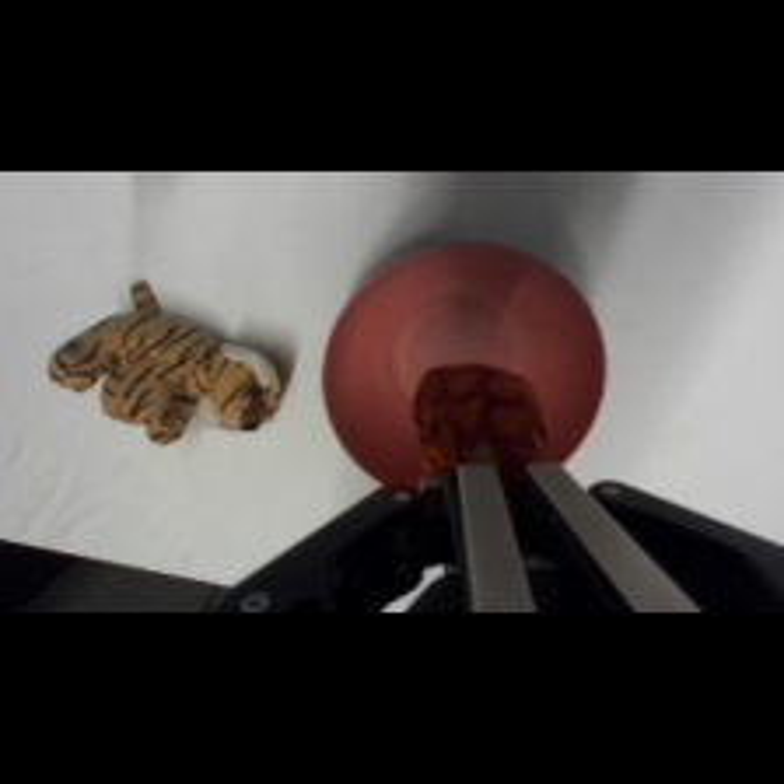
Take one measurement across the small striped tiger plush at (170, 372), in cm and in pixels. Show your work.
True span ≈ 7.6 cm
Opposite edges: (137, 425), (199, 328)
Apparent span = √((199 − 137)² + (425 − 328)²) = 115 px
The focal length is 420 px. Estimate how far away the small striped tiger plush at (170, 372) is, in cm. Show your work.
Depth = focal length × true span ÷ apparent span = 420 × 7.6 ÷ 115 = 27.8 cm
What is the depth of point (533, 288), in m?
0.26
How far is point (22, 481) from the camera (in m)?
0.38
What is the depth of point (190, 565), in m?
0.40
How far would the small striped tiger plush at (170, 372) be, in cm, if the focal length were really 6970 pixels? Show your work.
Depth = focal length × true span ÷ apparent span = 6970 × 7.6 ÷ 115 = 460.6 cm
